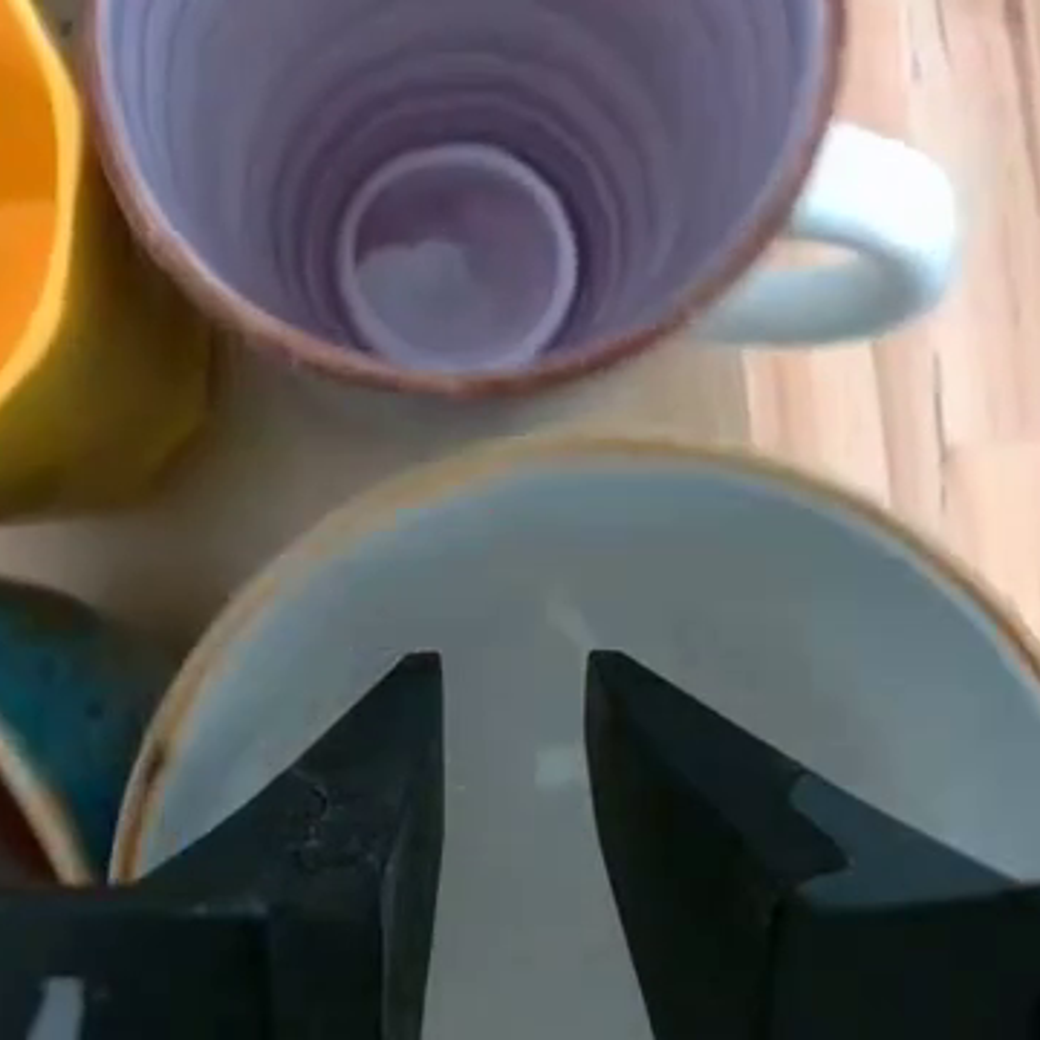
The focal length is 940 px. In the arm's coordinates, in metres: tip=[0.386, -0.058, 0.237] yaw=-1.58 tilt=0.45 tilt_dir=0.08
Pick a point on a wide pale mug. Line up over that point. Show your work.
Wide pale mug: at (732, 593)
Going straight down, the gripper lands at: (492, 635)
Offset right in the picture ≈ 0.025 m
Offset up in the picture ≈ 0.011 m
Picture right, in the arm's axes = (cos(yaw), sin(yaw)) = (cos(-1.58), sin(-1.58)) = (-0.009, -1.000)
Picture up, in the arm's axes = (-sin(yaw), cos(yaw)) = (1.000, -0.009)
Move = offset right × picture right + offset up × picture up = 0.025 × (-0.009, -1.000) + 0.011 × (1.000, -0.009) = (0.011, -0.025) m
Target = tip + move = (0.386, -0.058) + (0.011, -0.025) = (0.397, -0.083) m
Length of the move = √(0.011² + (-0.025)²) = 0.027 m
Lined up already (within 0.02 m)? 0.027 ≥ 0.02, so no
